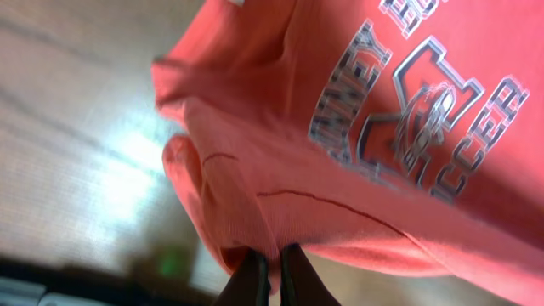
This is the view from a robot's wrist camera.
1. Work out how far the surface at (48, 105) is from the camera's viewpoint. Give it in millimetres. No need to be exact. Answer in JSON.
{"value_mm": 215}
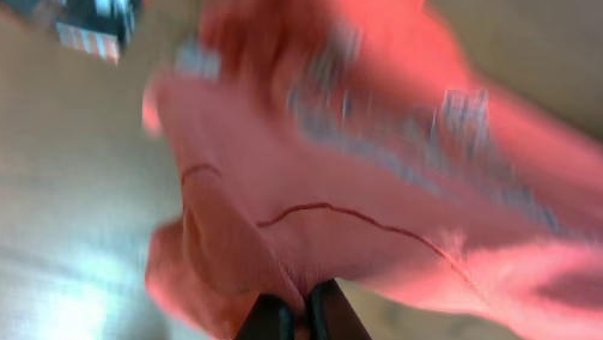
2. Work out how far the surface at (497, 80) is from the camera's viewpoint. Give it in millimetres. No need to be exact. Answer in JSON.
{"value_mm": 489}
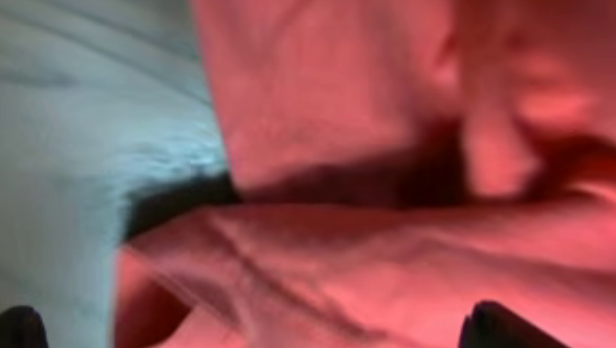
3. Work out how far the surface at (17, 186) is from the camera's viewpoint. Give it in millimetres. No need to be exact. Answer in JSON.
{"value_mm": 159}
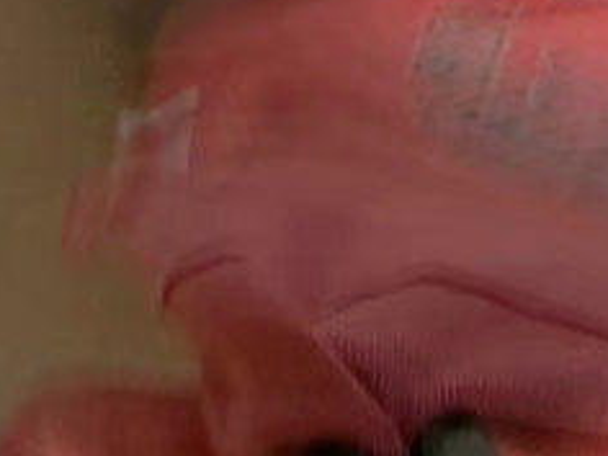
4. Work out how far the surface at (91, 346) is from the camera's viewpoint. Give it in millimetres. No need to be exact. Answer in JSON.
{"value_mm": 468}
